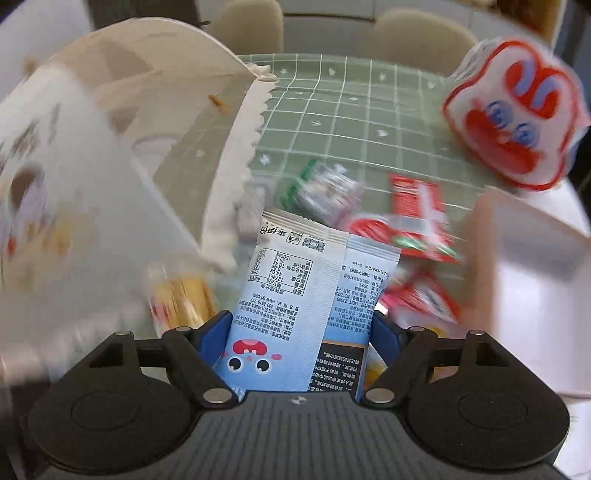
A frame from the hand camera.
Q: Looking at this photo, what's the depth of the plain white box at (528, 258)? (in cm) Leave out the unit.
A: 25.9
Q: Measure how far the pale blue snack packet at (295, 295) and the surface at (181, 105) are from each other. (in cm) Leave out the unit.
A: 47.9
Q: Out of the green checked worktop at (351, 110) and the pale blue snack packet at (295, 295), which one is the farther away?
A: green checked worktop
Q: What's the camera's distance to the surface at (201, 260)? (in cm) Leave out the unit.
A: 27.2
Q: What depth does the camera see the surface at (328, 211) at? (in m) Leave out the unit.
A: 0.284
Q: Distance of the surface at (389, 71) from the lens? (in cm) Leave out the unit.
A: 44.4
